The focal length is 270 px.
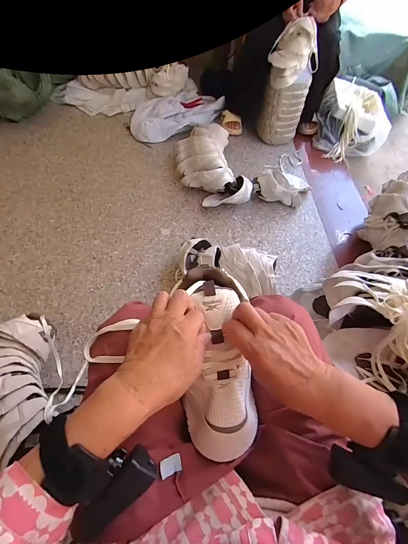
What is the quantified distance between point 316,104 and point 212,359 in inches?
56.99

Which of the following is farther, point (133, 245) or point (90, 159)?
point (90, 159)

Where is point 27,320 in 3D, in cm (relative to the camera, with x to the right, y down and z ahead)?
(-46.3, 12.8, 70.5)

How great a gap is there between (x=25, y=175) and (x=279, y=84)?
112.8 cm

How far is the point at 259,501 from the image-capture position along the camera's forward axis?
0.940 ft

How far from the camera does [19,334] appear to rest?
2.186ft

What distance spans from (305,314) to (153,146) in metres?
1.188

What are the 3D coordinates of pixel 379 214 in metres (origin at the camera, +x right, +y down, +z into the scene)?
(0.598, -0.197, 0.916)

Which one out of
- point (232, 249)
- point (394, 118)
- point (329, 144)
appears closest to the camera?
point (232, 249)

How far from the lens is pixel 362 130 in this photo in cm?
128.7

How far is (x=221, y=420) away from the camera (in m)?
0.322

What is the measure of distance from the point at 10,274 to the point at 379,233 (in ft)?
4.182

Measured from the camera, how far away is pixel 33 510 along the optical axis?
0.617 feet

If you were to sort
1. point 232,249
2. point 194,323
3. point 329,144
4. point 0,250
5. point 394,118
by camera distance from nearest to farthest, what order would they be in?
1. point 194,323
2. point 232,249
3. point 0,250
4. point 329,144
5. point 394,118

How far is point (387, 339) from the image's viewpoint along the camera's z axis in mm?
588

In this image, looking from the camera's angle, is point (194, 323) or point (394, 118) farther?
point (394, 118)

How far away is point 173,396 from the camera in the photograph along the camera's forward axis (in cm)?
25.4

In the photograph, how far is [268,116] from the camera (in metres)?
1.251

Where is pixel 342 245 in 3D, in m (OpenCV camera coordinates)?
(0.571, -0.108, 1.108)

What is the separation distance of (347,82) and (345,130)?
38.0 centimetres

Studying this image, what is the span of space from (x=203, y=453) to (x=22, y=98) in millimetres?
1671

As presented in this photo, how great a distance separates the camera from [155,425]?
0.321 meters

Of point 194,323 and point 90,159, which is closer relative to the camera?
point 194,323
